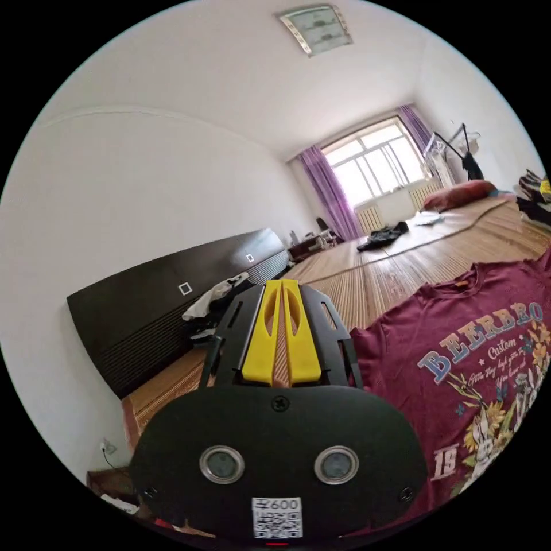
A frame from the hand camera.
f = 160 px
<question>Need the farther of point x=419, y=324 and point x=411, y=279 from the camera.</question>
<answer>Point x=411, y=279</answer>
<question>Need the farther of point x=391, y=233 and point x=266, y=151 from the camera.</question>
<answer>Point x=266, y=151</answer>
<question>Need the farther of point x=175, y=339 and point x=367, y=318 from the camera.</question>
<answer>Point x=175, y=339</answer>
